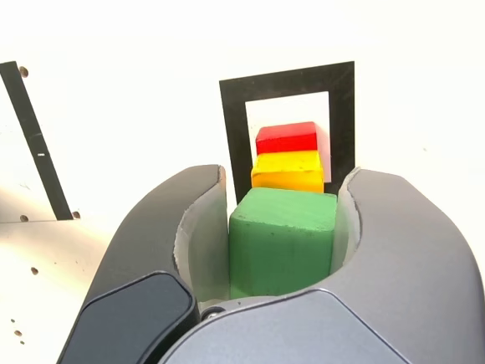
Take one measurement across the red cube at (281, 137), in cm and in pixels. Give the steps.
Actual size ≈ 3.9 cm
Opposite edges: (256, 140), (316, 135)
Size in pixels = √((316 - 256)² + (140 - 135)²) = 60 px
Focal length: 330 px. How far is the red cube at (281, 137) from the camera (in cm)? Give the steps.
Depth = focal length × actual size / size in pixels = 330 × 3.9 / 60 = 21.4 cm
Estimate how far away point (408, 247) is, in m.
0.070
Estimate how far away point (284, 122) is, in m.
0.249
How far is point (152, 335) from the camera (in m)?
0.061
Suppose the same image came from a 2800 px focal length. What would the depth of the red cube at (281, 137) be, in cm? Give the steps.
Depth = focal length × actual size / size in pixels = 2800 × 3.9 / 60 = 182.0 cm
